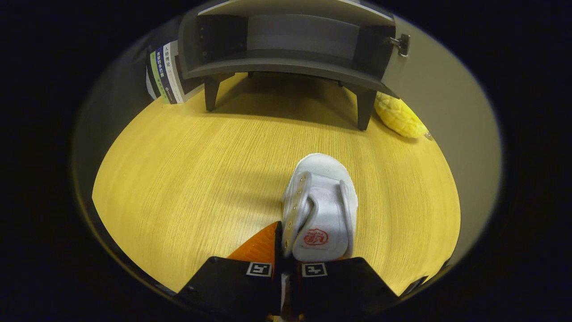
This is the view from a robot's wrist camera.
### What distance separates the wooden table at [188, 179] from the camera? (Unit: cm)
approx. 18.8 centimeters

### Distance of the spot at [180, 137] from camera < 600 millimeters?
yep

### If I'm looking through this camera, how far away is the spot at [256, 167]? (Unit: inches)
approx. 8.2 inches

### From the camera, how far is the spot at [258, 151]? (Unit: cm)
approx. 22.4 centimeters

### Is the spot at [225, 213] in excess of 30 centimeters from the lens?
nope

